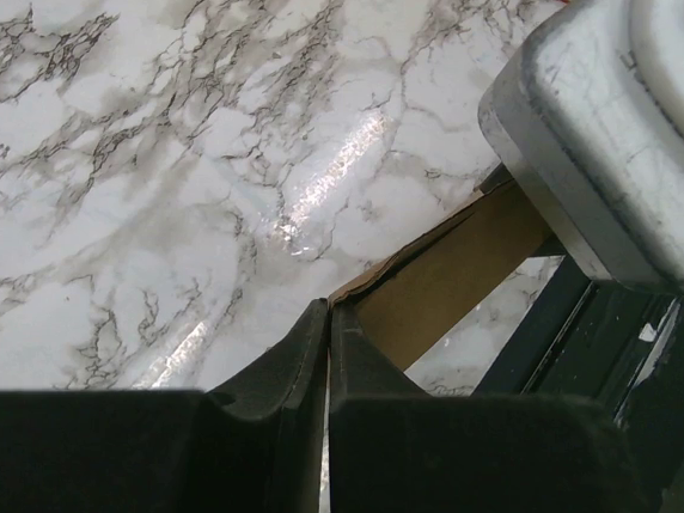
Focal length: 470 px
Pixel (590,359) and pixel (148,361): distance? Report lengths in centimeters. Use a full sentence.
The 3D distance between pixel (590,359) and pixel (148,361) comes to 31.9 cm.
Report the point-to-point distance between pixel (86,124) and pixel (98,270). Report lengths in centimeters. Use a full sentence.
The 3D distance between pixel (86,124) and pixel (98,270) comes to 10.3 cm.
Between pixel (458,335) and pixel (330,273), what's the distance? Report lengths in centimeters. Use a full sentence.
The Euclidean distance from pixel (458,335) to pixel (330,273) measures 10.4 cm.
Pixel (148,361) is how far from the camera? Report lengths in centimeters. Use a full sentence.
From where the picture was taken, pixel (148,361) is about 30.1 cm away.
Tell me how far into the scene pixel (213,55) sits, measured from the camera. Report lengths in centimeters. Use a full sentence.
The scene depth at pixel (213,55) is 35.0 cm.
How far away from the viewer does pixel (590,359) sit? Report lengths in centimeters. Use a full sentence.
In camera coordinates, pixel (590,359) has a depth of 35.4 cm.
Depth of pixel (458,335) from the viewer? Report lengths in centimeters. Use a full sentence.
The distance from the camera to pixel (458,335) is 34.0 cm.
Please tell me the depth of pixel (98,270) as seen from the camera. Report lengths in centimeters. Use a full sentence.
From where the picture was taken, pixel (98,270) is about 30.6 cm away.
